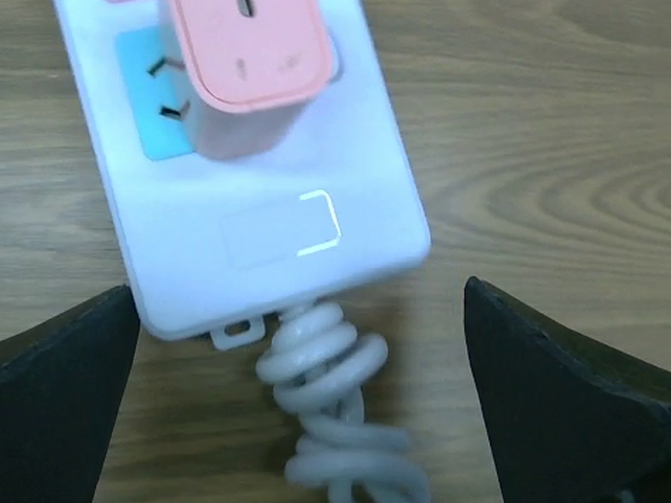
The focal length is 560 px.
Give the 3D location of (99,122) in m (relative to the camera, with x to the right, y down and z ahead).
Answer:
(-0.054, -0.030, 0.126)

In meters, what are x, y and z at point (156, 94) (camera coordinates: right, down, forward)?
(-0.042, -0.037, 0.128)

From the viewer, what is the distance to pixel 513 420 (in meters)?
0.115

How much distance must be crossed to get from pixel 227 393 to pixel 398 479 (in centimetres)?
5.4

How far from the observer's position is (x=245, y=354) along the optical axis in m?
0.168

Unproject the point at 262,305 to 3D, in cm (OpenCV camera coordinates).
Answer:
(-1.7, 1.3, 13.3)

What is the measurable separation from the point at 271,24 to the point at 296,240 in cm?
5.3

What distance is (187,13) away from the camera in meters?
0.095

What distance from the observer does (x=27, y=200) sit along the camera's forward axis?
157 mm

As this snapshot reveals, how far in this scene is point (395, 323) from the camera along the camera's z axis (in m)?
0.177

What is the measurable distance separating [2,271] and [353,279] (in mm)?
100

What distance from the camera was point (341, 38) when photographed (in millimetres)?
139

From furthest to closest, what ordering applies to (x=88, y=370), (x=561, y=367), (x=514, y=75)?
1. (x=514, y=75)
2. (x=88, y=370)
3. (x=561, y=367)

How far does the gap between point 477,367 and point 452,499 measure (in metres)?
0.062

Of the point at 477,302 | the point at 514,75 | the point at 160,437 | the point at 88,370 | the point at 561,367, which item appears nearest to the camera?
the point at 561,367

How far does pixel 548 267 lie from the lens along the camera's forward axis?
18.8 centimetres

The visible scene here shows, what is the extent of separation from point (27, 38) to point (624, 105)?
19.7 centimetres

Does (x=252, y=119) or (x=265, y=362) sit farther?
(x=265, y=362)

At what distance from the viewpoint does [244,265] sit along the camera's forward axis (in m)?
0.132

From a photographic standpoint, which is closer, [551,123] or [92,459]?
[92,459]

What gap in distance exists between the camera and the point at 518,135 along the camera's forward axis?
0.617 ft

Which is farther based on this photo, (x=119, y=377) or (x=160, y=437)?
(x=160, y=437)

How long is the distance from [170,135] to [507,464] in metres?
0.104
